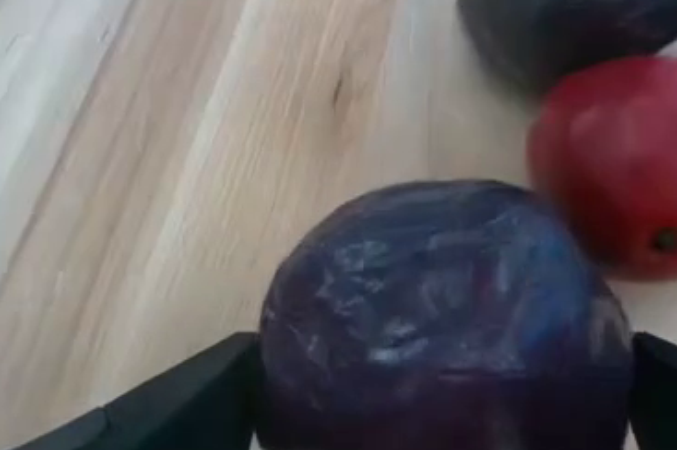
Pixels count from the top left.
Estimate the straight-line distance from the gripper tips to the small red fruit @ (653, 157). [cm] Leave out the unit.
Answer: 5.2
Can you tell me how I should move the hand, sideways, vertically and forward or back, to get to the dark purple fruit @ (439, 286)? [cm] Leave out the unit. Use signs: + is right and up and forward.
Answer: -0.4, 2.2, -1.9
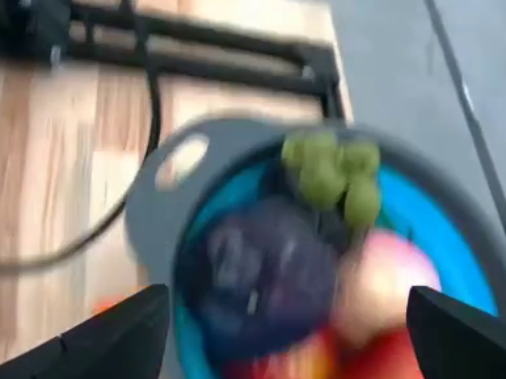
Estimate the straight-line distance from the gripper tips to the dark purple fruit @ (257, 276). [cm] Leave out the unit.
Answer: 6.3
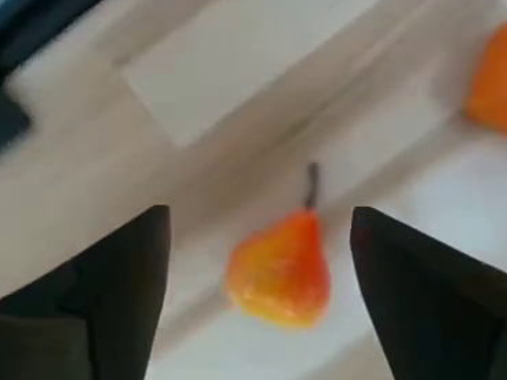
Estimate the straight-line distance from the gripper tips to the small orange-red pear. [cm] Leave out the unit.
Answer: 2.3
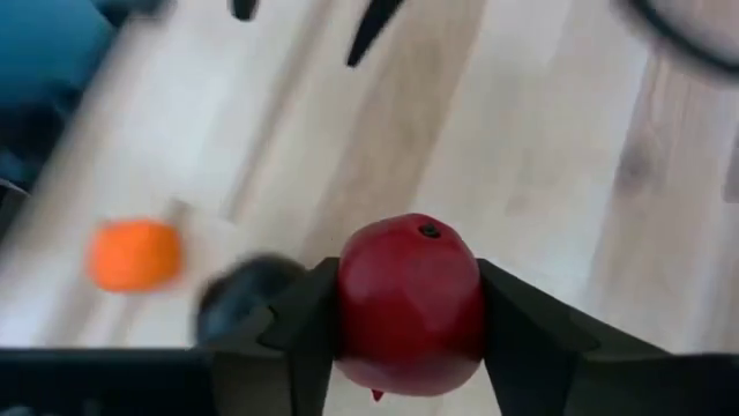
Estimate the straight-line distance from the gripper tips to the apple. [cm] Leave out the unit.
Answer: 2.9
